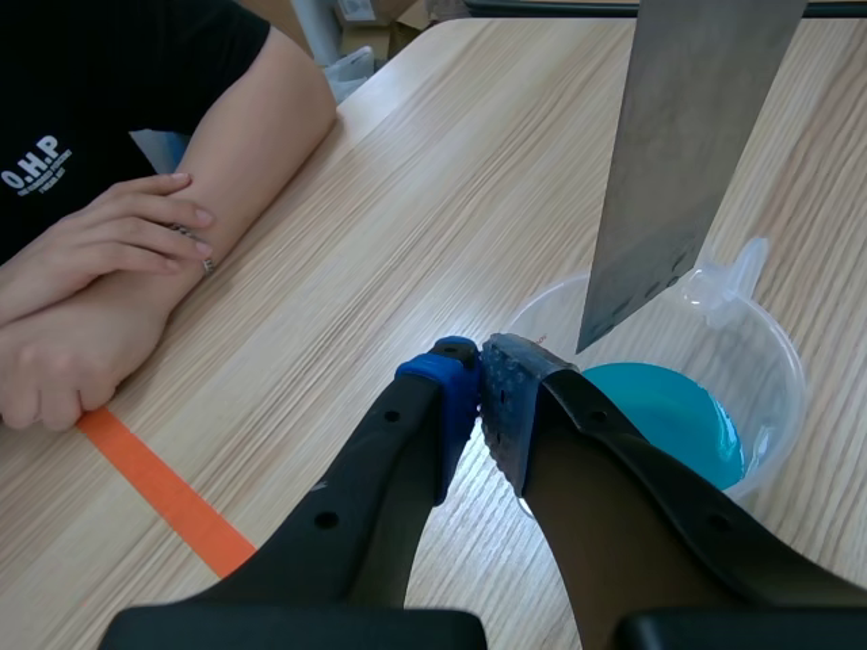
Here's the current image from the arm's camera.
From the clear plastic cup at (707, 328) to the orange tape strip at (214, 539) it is 0.269 m.
